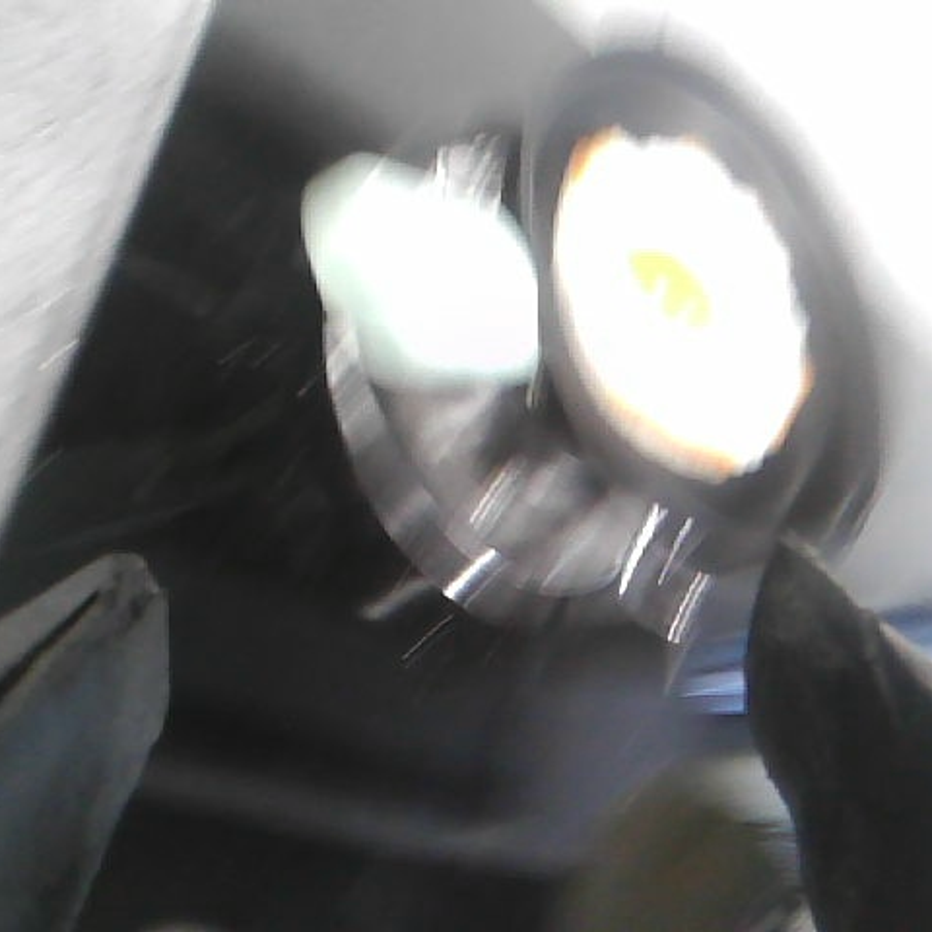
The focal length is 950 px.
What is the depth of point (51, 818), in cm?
7.9
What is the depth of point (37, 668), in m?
0.08
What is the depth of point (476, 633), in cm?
30.2
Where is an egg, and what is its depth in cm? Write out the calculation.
Pixel: (682, 319)
Opposite edges: (624, 132), (733, 476)
Size in the image = √((733 - 624)² + (476 - 132)²) = 361 px
Actual size ≈ 11.3 cm
Depth = focal length · actual size / size in the image = 950 · 11.3 / 361 = 29.7 cm
